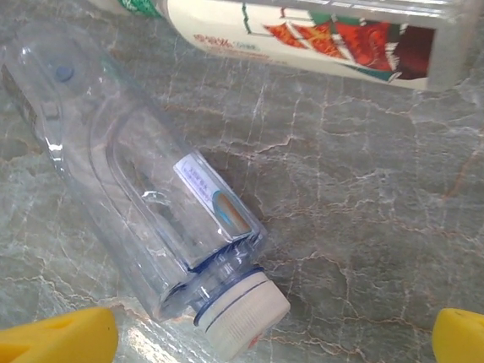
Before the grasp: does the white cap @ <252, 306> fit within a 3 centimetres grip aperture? Yes.
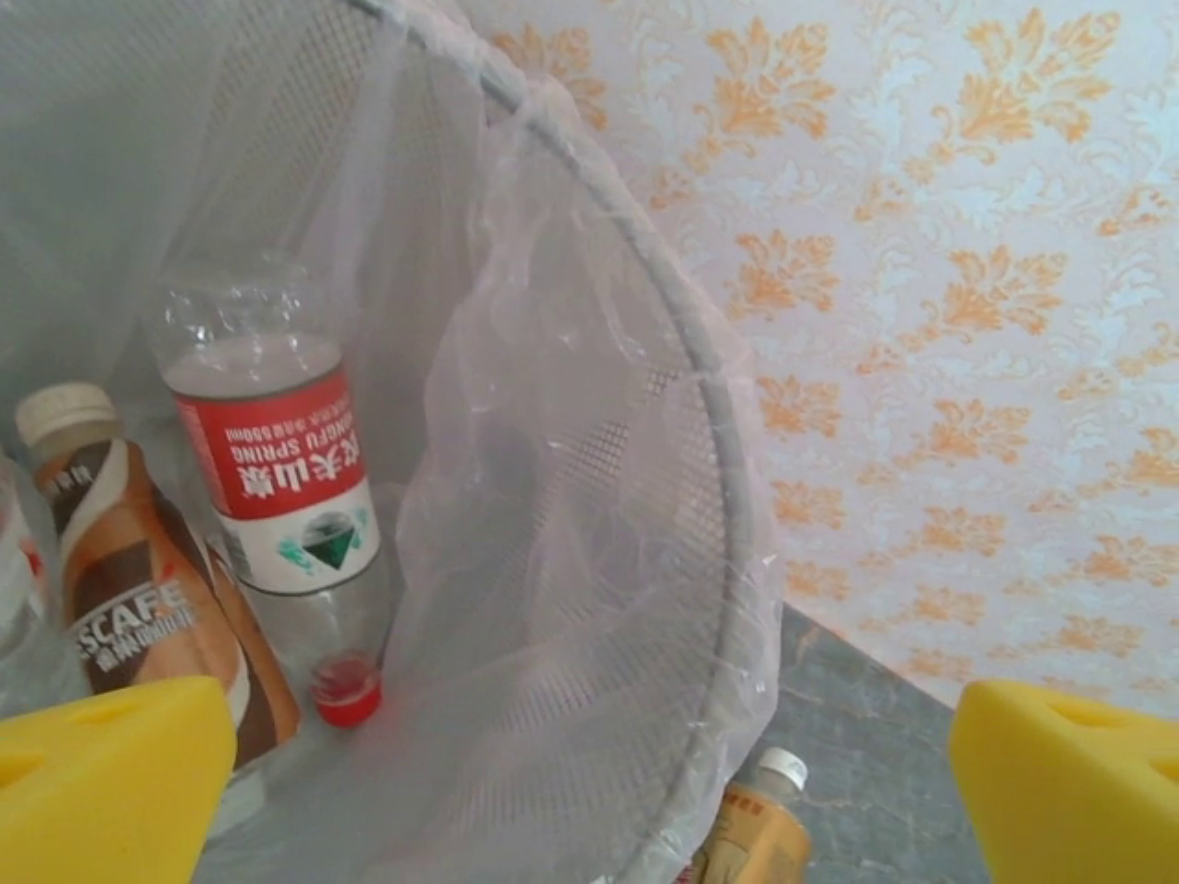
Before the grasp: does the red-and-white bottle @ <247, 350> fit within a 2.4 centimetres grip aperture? No.
